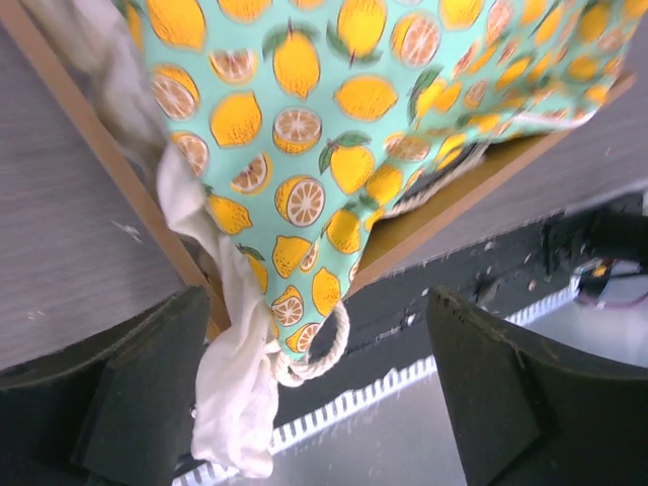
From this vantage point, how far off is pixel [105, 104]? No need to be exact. 18 cm
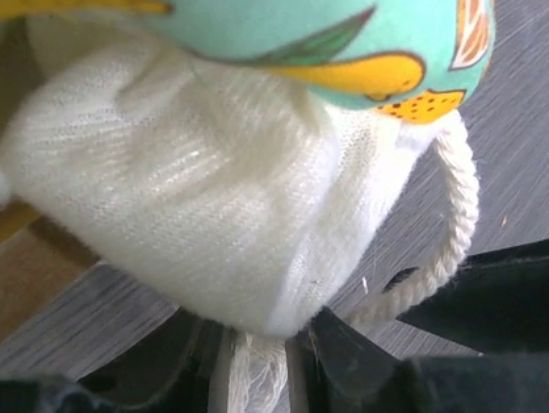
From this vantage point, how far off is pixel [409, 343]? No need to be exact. 26 cm
